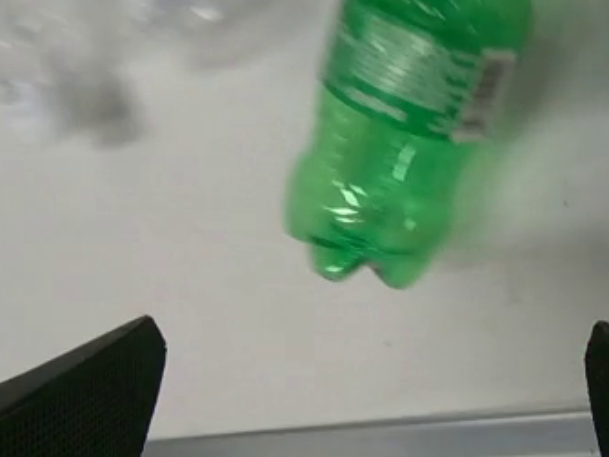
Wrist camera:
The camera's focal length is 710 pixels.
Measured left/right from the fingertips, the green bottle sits 0.7cm to the right.
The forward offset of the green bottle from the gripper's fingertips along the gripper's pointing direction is 9.3cm.
